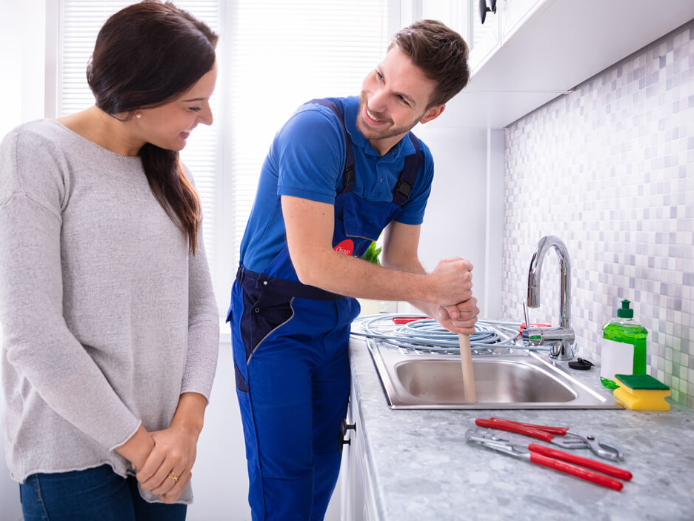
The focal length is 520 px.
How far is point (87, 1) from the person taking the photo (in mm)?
2496

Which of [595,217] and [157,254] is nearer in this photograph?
[157,254]

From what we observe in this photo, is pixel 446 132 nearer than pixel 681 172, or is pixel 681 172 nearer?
pixel 681 172

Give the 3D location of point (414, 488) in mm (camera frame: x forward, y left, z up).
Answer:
(665, -83, -285)

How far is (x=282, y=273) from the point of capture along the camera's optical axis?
51.7 inches

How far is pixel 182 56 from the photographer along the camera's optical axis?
0.87 metres

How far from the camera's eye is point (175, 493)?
2.99 feet

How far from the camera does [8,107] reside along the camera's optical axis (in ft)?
6.92

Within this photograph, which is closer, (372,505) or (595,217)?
(372,505)

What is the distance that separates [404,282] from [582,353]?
617mm

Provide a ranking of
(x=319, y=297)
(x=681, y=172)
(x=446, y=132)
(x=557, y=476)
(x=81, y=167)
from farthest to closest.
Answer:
(x=446, y=132)
(x=319, y=297)
(x=681, y=172)
(x=81, y=167)
(x=557, y=476)

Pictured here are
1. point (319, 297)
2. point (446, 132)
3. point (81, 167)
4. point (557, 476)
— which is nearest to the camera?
point (557, 476)

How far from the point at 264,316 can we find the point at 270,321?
0.07ft

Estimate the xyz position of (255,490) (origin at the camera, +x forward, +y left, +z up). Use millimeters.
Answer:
(1337, 238, -589)

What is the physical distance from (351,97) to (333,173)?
0.30m

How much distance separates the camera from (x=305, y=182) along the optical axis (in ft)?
3.72

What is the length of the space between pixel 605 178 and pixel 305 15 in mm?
1778

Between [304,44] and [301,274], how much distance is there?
178cm

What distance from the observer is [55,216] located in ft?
2.59

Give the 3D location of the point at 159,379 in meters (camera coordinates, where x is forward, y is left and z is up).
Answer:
(0.94, 0.34, -0.22)

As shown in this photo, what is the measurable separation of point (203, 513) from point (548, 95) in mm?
2225

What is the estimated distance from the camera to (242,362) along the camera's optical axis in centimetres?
135

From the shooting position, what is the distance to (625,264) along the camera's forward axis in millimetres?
1259
